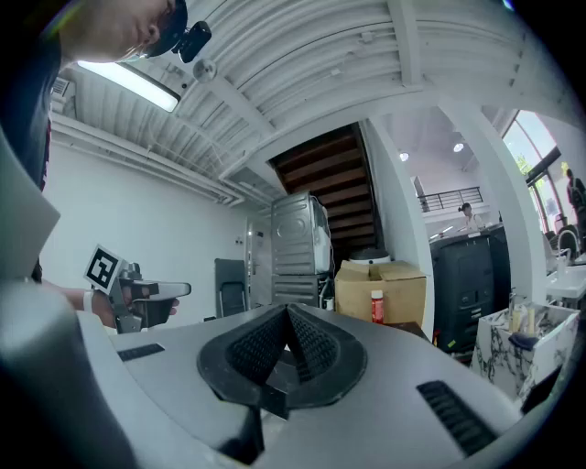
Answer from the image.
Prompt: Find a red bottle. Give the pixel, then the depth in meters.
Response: <376, 308>, 0.61 metres

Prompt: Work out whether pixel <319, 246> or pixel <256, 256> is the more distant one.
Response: pixel <256, 256>

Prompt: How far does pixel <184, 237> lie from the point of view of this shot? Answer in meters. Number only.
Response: 1.84

